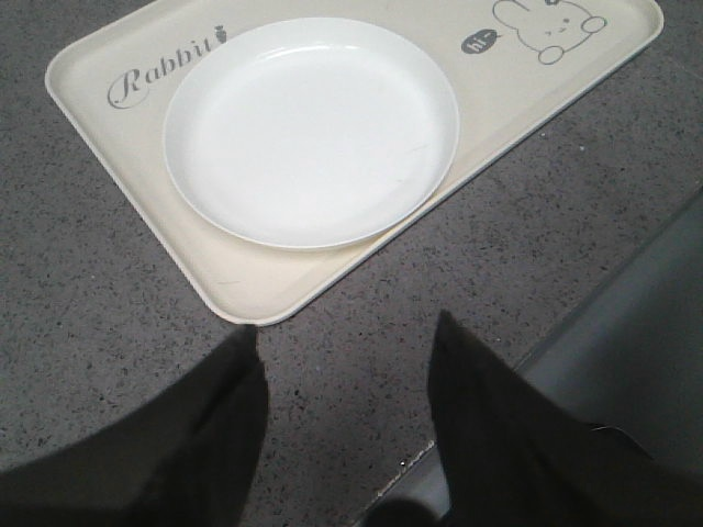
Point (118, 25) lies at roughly 399 millimeters from the camera.
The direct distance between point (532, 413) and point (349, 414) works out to 199 millimeters.
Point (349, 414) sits 270 millimeters from the camera.
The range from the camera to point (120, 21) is 400 millimeters.
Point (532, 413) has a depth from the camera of 83 millimeters.
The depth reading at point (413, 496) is 251 millimeters.
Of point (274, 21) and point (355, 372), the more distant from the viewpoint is point (274, 21).
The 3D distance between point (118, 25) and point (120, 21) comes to 4 millimeters.
